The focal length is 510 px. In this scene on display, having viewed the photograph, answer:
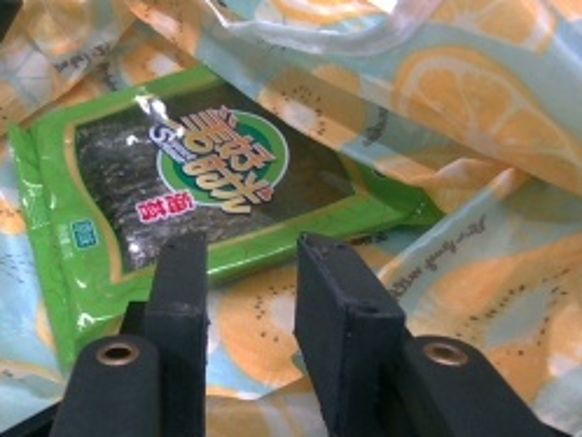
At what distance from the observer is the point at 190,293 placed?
0.261ft

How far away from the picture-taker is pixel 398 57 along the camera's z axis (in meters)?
0.159

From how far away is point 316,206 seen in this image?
0.188m

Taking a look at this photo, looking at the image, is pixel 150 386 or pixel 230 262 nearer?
pixel 150 386

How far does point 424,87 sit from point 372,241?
0.056 meters

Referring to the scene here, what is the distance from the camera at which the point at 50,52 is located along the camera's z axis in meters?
0.220

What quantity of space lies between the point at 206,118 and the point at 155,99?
0.025 meters

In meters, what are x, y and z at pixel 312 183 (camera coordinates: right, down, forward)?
(0.007, -0.013, 0.195)

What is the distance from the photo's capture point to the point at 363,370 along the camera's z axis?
7.8 cm

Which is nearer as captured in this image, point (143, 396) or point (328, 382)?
point (143, 396)

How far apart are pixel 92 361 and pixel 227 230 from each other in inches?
4.59

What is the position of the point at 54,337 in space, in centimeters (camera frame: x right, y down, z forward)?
(-8.0, 4.0, 16.0)

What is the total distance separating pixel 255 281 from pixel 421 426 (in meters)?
0.118

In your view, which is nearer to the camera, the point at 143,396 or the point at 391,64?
the point at 143,396

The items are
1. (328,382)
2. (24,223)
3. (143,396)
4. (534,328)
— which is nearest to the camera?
(143,396)

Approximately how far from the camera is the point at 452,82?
0.156m

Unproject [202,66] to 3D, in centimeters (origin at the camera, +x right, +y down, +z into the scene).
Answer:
(-4.0, -6.8, 22.7)

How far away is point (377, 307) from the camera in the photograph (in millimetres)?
79

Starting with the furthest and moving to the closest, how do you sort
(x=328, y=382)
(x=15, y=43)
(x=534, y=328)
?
(x=15, y=43), (x=534, y=328), (x=328, y=382)

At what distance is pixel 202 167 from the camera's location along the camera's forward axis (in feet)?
0.650

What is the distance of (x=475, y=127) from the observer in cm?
15.7

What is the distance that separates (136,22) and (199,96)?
56mm
